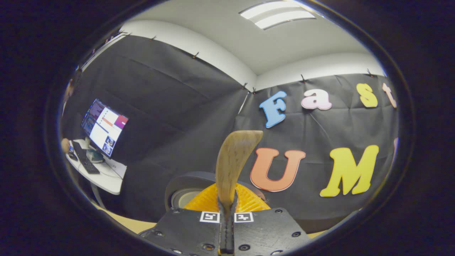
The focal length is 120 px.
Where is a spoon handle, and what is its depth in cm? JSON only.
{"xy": [233, 163], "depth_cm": 9.3}
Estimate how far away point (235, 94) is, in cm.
138.7
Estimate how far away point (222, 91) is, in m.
1.322
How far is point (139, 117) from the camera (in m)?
0.898
